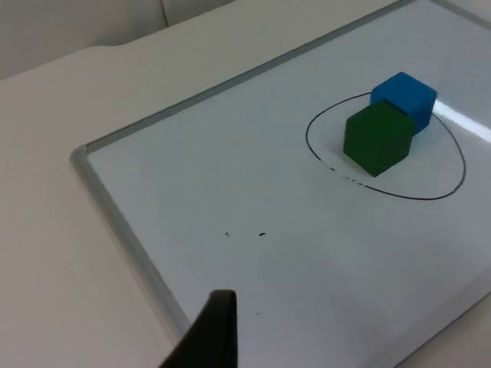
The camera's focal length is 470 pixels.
**How wide is the green cube at (x=379, y=132) from the gripper's point of view?**
About 7.3 cm across.

**What's the distance from my viewpoint to the green cube at (x=379, y=132)?**
I'd estimate 46.8 cm.

